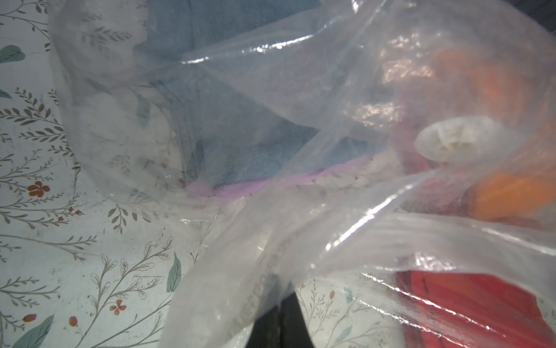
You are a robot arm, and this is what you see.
Q1. What is the direct line distance between the spot at x=77, y=281 and the spot at x=128, y=162 (metres)? No need to be exact.
A1. 0.11 m

Q2. Please tell me the depth of the spot at x=204, y=189 as seen from the camera. Report lengths in metres. No need to be exact.
A2. 0.23 m

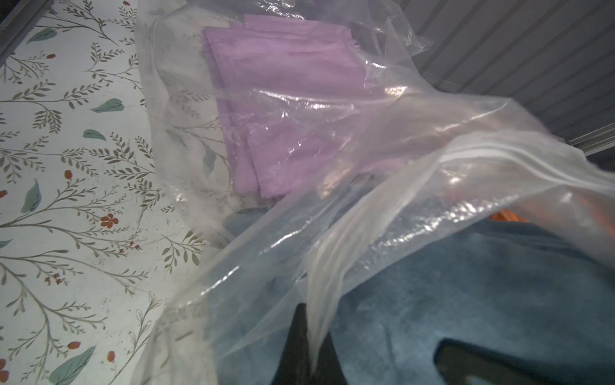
Q3. What is the direct line distance between the spot at x=446, y=47 and the spot at x=158, y=224 (metres)? No need to be exact.
A3. 0.55 m

Q4. Please tell me the depth of the spot at x=187, y=270 as seen from the camera. Report lengths in metres. No need to be exact.
A4. 0.23 m

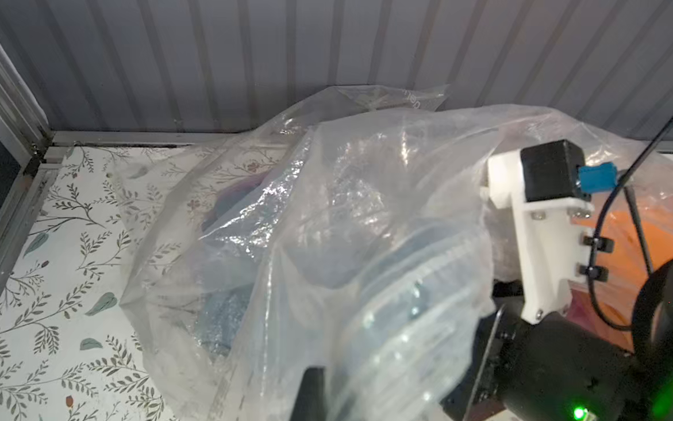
Q5. What is the direct line distance between the spot at x=287, y=43 and the spot at x=81, y=145 (metres)? No need to be exact.
A5. 0.34 m

Q6. Please tell me the depth of the spot at x=523, y=265 as seen from the camera. Report lengths in metres. No need to be exact.
A6. 0.22 m

